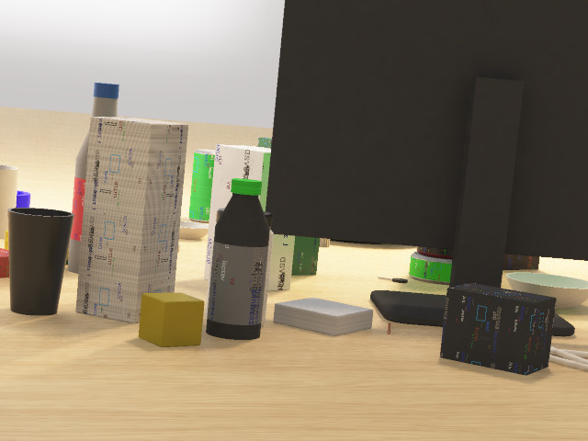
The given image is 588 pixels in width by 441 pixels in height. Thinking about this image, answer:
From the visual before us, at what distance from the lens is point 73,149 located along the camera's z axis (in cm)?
371.2

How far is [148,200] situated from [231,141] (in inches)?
143.32

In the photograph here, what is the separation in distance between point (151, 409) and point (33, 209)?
417 millimetres

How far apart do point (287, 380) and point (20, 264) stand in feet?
1.078

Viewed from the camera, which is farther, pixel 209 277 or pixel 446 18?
pixel 446 18

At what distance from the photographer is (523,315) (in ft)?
4.111

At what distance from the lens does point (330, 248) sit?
206.3 cm

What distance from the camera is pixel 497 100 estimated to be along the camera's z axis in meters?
1.499

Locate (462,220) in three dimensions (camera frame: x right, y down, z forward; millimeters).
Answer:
(193, 1, 1512)

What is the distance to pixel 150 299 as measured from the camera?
1.242m

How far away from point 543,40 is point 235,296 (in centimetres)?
50.2

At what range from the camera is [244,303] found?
129.0cm

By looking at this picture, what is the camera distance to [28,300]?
1.314 meters

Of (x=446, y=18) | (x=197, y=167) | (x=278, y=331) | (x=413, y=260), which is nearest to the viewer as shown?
(x=278, y=331)

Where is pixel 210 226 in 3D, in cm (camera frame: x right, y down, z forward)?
(-10.3, 0.7, 163.3)

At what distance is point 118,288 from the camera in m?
1.328

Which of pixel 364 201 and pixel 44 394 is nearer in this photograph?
pixel 44 394
